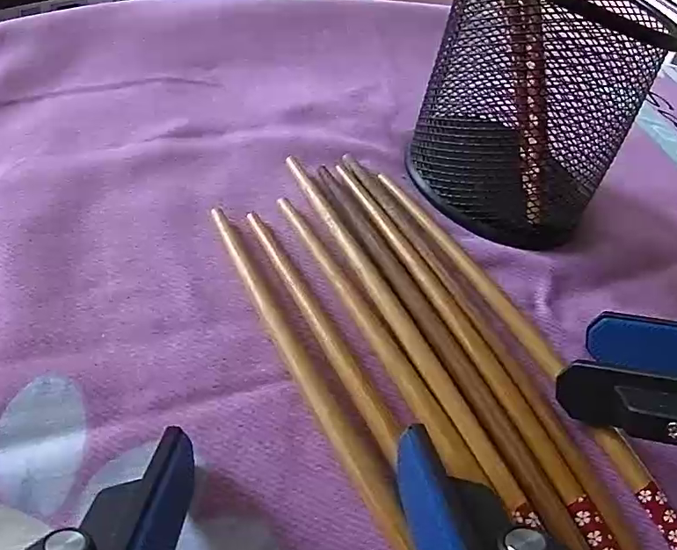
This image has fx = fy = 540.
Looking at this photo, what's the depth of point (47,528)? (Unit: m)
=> 0.100 meters.
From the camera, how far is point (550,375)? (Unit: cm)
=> 15.7 centimeters.
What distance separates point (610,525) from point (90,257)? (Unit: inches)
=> 6.8 inches.
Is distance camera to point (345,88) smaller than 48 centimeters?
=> Yes.
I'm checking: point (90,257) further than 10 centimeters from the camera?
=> Yes.
